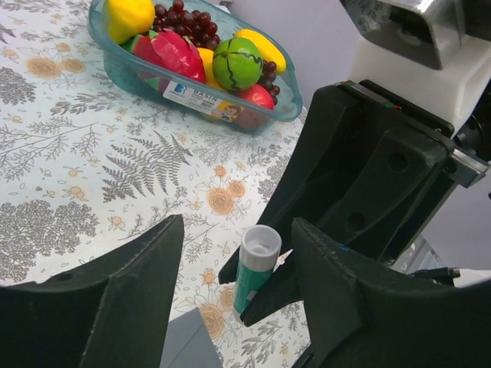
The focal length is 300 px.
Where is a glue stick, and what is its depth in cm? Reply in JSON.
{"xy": [261, 241], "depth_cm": 14.7}
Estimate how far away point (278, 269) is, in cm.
15.3
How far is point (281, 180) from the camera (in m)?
0.17
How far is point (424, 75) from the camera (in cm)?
12.4
